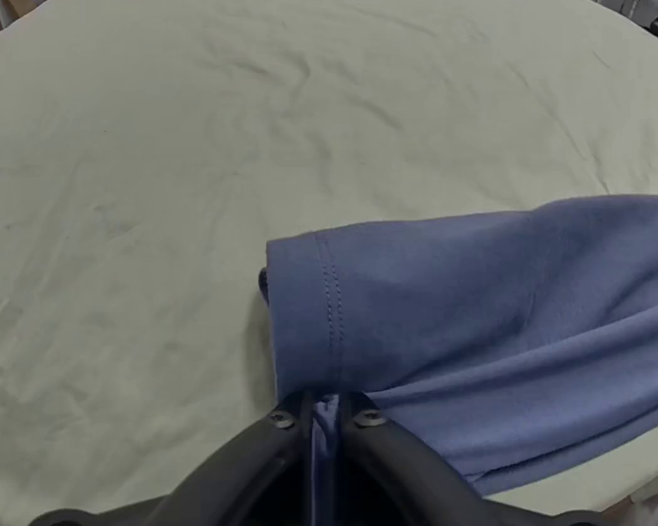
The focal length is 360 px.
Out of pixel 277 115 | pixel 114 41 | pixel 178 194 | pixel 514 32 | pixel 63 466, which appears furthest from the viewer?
pixel 514 32

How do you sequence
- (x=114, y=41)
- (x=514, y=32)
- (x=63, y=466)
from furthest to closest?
(x=514, y=32) > (x=114, y=41) > (x=63, y=466)

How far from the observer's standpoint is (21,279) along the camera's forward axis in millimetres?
132

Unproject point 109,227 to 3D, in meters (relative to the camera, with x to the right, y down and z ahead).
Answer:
(-0.108, -0.016, 0.153)

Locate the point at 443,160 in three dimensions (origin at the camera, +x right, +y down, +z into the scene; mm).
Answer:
(66, -58, 193)

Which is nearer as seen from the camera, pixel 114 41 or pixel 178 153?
pixel 178 153

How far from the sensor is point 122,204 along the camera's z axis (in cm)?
16.2

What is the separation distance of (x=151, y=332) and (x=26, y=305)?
2.83 inches

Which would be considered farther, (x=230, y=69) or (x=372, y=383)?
(x=230, y=69)

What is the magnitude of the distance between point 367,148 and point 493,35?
12.55 inches

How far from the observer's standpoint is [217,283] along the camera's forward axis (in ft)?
0.463

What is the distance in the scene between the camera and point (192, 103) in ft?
0.718

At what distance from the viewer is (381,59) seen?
0.889 ft

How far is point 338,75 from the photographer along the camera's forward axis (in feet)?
0.815

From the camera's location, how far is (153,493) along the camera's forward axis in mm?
97

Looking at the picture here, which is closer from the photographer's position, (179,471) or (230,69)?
(179,471)

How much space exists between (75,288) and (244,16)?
0.360m

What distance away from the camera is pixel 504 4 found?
48.5 centimetres

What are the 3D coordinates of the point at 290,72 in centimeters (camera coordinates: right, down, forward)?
(-2.9, -14.7, 24.8)

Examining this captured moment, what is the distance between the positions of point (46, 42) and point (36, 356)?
53.3 centimetres

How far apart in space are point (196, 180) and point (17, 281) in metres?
0.109

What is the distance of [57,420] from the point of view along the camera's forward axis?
0.336 feet

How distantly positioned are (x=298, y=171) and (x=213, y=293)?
8.1 cm
